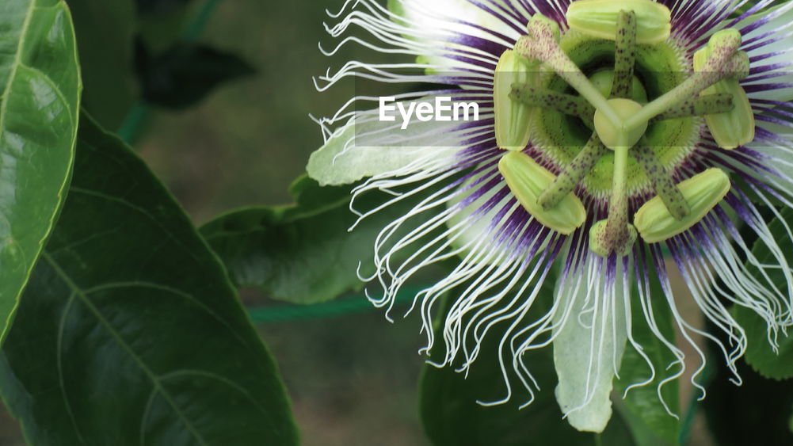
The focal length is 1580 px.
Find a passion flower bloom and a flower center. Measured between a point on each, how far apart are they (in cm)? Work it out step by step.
Passion flower bloom: pixel (608, 111), depth ≈ 17.3 cm
Flower center: pixel (618, 119), depth ≈ 17.4 cm
Difference across the image ≈ 0.1 cm
Depth difference = 17.4 − 17.3 = 0.1 cm
Distance = √(difference across the image² + depth difference²) = √(0.1² + 0.1²) = 0.1 cm
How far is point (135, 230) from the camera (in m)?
0.20
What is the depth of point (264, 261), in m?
0.21
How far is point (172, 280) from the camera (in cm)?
19.6
